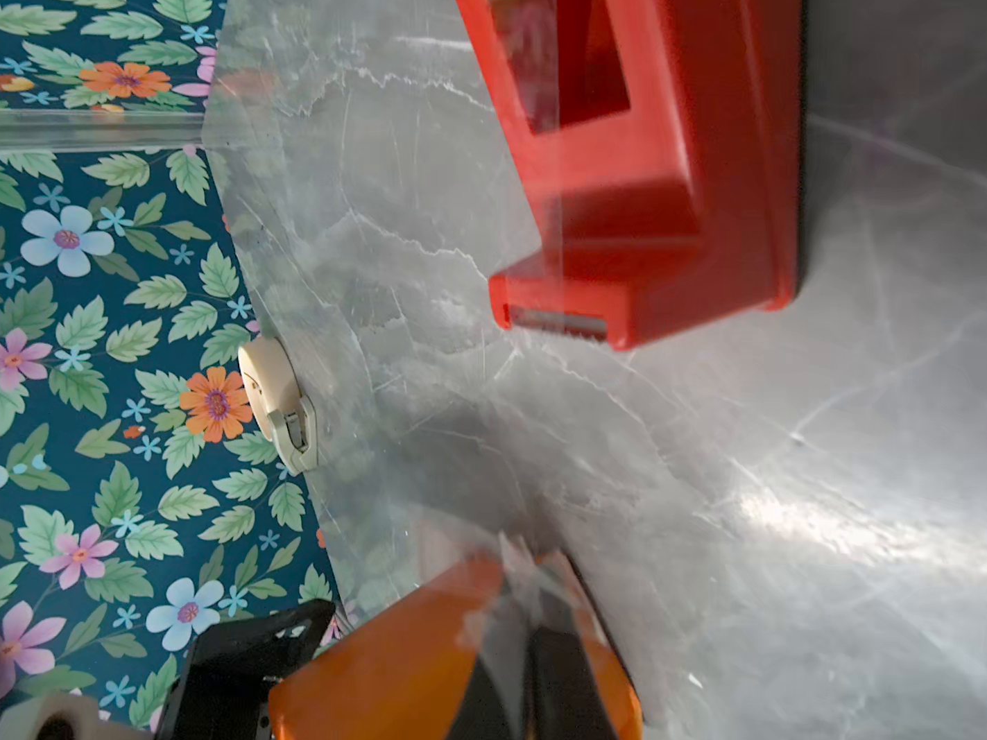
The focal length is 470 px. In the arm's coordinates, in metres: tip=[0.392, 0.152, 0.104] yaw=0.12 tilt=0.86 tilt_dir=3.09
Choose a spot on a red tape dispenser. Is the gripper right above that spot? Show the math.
Red tape dispenser: at (633, 26)
Where the gripper would land: (736, 430)
Gap right in the picture ≈ -0.005 m
Gap up in the picture ≈ 0.100 m
Picture right, in the arm's axes = (cos(yaw), sin(yaw)) = (cos(0.12), sin(0.12)) = (0.993, 0.120)
Picture up, in the arm's axes = (-sin(yaw), cos(yaw)) = (-0.120, 0.993)
Move = gap right × picture right + gap up × picture up = -0.005 × (0.993, 0.120) + 0.100 × (-0.120, 0.993) = (-0.017, 0.099) m
Goal = tip + move = (0.392, 0.152) + (-0.017, 0.099) = (0.375, 0.251) m
Length of the move = √((-0.017)² + 0.099²) = 0.100 m
Lined up (within 0.02 m)? 0.100 ≥ 0.02, so no
